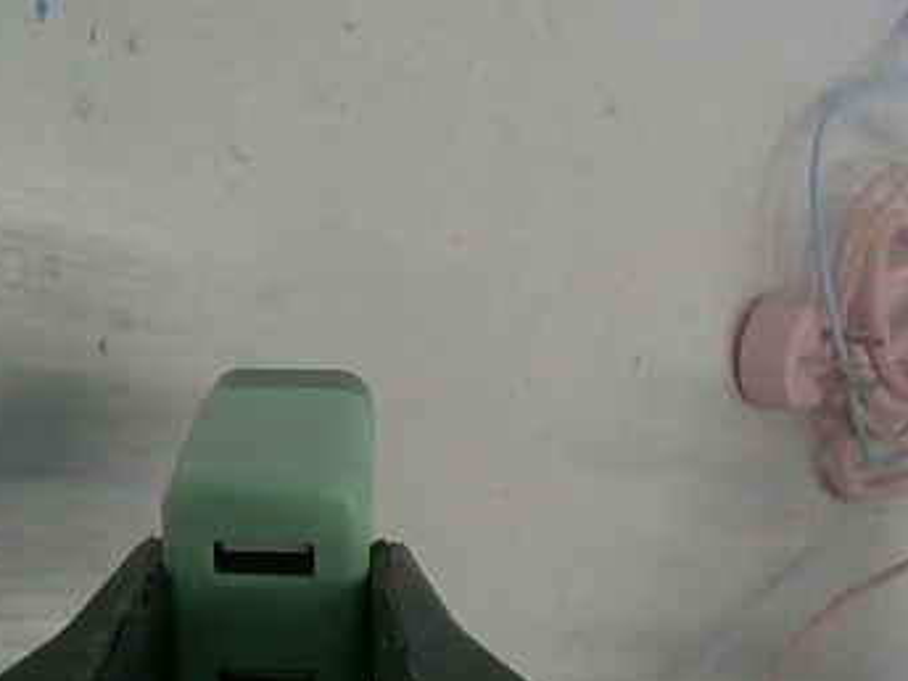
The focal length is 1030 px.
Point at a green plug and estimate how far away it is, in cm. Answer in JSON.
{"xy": [270, 494], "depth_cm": 12.0}
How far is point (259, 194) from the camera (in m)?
0.22
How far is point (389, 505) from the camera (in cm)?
24.5
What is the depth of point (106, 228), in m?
0.20
